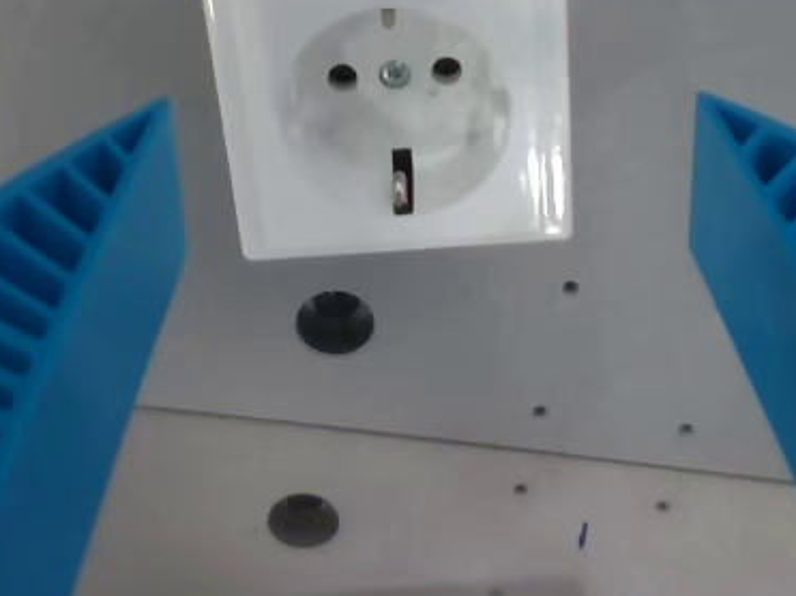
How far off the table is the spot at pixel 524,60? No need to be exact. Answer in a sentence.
Relative to the table, the height of the spot at pixel 524,60 is 49 millimetres.
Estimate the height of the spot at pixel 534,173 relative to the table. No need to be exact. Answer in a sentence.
Measured up from the table, the spot at pixel 534,173 is at 49 millimetres.
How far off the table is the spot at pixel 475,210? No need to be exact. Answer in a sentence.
Relative to the table, the height of the spot at pixel 475,210 is 50 millimetres.
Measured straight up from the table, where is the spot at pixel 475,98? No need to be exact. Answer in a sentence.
Measured up from the table, the spot at pixel 475,98 is at 37 millimetres.
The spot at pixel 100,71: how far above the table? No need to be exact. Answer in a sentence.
Measured up from the table, the spot at pixel 100,71 is at 0 millimetres.
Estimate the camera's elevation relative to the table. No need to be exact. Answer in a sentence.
The lens's height over the table is 249 millimetres.
